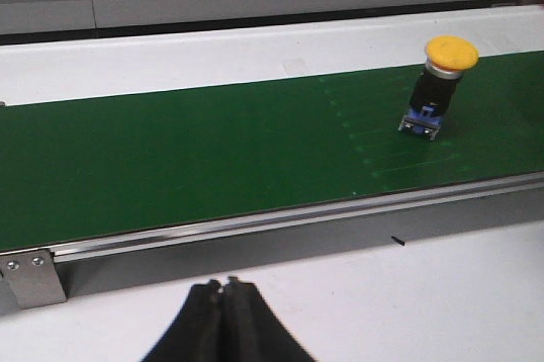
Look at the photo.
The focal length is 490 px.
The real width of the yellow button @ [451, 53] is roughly 3.6 centimetres.
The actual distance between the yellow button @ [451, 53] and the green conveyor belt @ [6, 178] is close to 33.8 centimetres.
